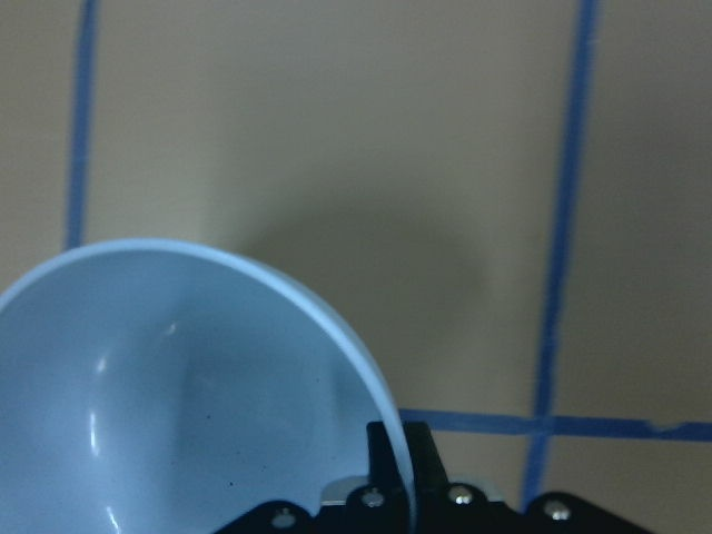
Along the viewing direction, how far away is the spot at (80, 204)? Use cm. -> Maybe 25.9 centimetres.
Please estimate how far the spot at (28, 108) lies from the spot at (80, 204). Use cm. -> That's roughly 5.4 centimetres.
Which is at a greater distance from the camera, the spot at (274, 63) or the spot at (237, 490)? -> The spot at (274, 63) is deeper.
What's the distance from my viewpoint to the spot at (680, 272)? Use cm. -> Somewhere near 25.7 centimetres.
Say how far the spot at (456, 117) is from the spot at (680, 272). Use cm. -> Around 13.6 centimetres, point to point.
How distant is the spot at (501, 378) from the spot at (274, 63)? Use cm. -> The distance is about 19.3 centimetres.
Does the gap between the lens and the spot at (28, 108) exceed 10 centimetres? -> yes
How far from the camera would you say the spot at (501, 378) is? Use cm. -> Estimated at 25.9 centimetres.
